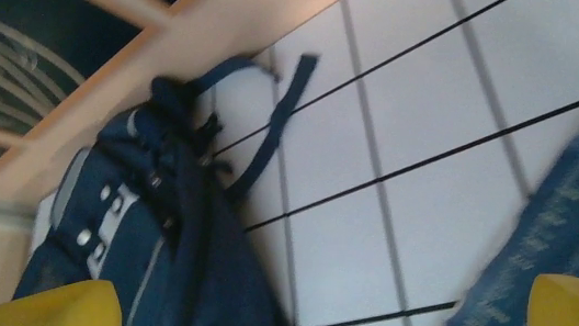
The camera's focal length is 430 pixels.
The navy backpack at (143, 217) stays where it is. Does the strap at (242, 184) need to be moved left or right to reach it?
Left
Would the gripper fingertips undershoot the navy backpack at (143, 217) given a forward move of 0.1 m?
Yes
